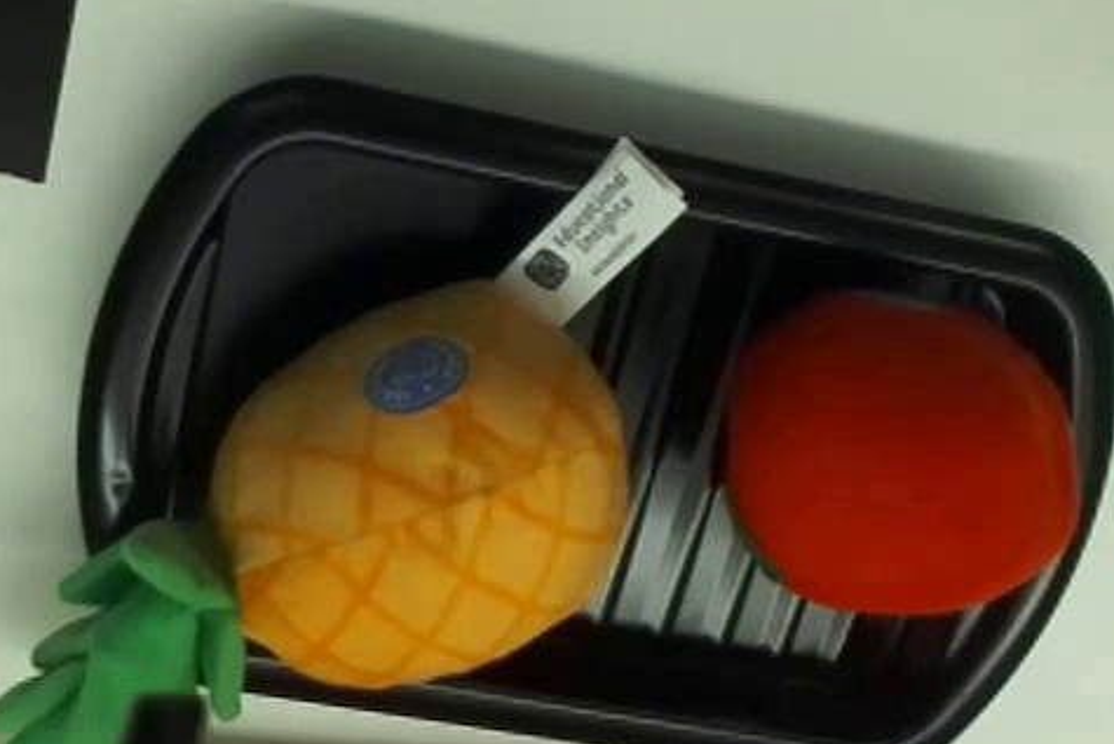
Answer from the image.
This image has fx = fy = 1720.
Q: If the camera swivels sideways, in which direction, left or right, is the round red plush toy lost before it is ever centred? Return JSON.
A: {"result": "left"}
Q: Could the gripper sweep through the whole left half of the photo and hit the round red plush toy? Return JSON.
A: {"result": "no"}
